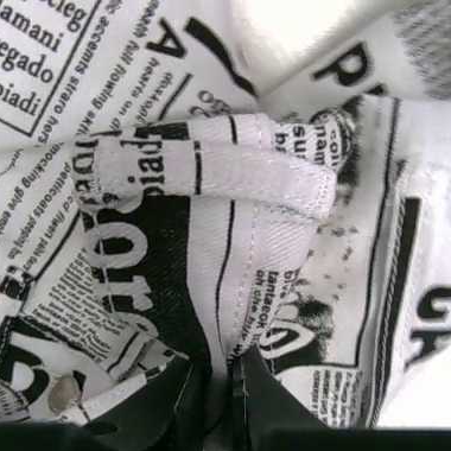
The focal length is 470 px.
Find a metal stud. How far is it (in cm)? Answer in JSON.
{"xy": [64, 392], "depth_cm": 22.5}
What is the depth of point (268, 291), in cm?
14.4
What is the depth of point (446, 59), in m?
0.156
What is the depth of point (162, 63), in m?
0.160
